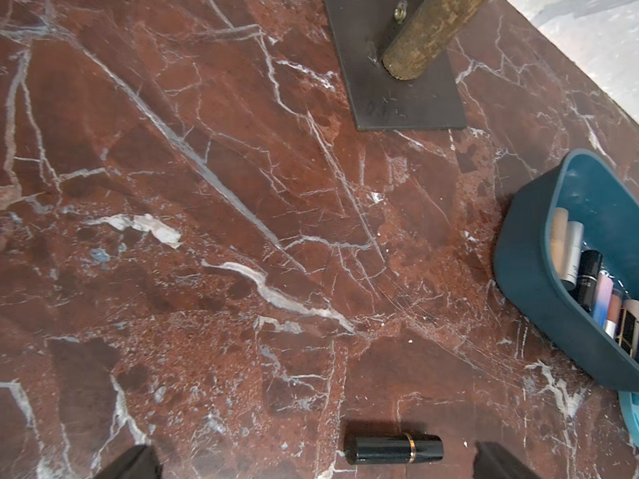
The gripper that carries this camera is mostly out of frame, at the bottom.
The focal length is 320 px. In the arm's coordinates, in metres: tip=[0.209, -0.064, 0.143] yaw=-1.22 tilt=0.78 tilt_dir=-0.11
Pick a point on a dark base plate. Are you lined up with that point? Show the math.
Dark base plate: at (391, 104)
Where the gripper would land if lowered vertically: (232, 399)
Gap right in the image ≈ 0.141 m
Gap up in the image ≈ 0.251 m
Image right, in the arm's axes = (cos(yaw), sin(yaw)) = (cos(-1.22), sin(-1.22)) = (0.344, -0.939)
Image up, in the arm's axes = (-sin(yaw), cos(yaw)) = (0.939, 0.344)
Move = gap right * image right + gap up * image up = 0.141 * (0.344, -0.939) + 0.251 * (0.939, 0.344) = (0.284, -0.046) m
New position = tip + move = (0.209, -0.064) + (0.284, -0.046) = (0.493, -0.110) m
Length of the move = sqrt(0.284^2 + (-0.046)^2) = 0.288 m
Lined up (within 0.02 m)? 0.288 >= 0.02, so no
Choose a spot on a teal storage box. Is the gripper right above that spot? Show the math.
Teal storage box: at (581, 186)
Where the gripper would land if lowered vertically: (232, 399)
Gap right in the image ≈ 0.355 m
Gap up in the image ≈ 0.192 m
Image right, in the arm's axes = (cos(yaw), sin(yaw)) = (cos(-1.22), sin(-1.22)) = (0.344, -0.939)
Image up, in the arm's axes = (-sin(yaw), cos(yaw)) = (0.939, 0.344)
Move = gap right * image right + gap up * image up = 0.355 * (0.344, -0.939) + 0.192 * (0.939, 0.344) = (0.302, -0.267) m
New position = tip + move = (0.209, -0.064) + (0.302, -0.267) = (0.511, -0.331) m
Length of the move = sqrt(0.302^2 + (-0.267)^2) = 0.403 m
Lined up (within 0.02 m)? 0.403 >= 0.02, so no
